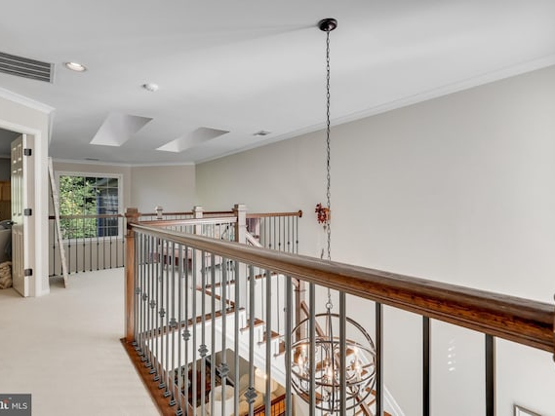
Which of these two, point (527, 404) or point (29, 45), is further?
point (527, 404)

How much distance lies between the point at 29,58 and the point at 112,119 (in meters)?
2.82

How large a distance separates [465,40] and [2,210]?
8552 mm

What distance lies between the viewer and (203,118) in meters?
4.24

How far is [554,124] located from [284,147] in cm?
359

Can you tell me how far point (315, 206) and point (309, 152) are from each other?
863mm

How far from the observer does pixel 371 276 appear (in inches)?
28.1

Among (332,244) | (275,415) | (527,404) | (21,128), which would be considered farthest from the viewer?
(275,415)

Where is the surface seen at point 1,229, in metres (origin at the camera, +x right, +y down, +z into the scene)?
(-3.96, 0.31, 4.49)

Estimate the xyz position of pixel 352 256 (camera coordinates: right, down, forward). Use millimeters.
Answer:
(1013, 657, 4235)

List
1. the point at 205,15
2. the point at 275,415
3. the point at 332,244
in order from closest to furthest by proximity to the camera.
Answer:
1. the point at 205,15
2. the point at 332,244
3. the point at 275,415

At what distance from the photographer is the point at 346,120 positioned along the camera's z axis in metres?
4.30

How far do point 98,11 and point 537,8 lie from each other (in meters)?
2.70

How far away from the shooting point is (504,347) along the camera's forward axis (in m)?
2.85

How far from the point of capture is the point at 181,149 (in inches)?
254

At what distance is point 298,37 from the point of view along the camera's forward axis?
2.26 metres

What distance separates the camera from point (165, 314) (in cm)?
194

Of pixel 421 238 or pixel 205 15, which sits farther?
pixel 421 238

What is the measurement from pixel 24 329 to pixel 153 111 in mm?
2639

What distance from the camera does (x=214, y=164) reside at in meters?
7.36

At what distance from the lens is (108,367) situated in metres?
2.17

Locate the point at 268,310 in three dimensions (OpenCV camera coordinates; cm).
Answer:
(-3, 35, 106)

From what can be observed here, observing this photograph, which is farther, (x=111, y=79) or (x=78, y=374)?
(x=111, y=79)
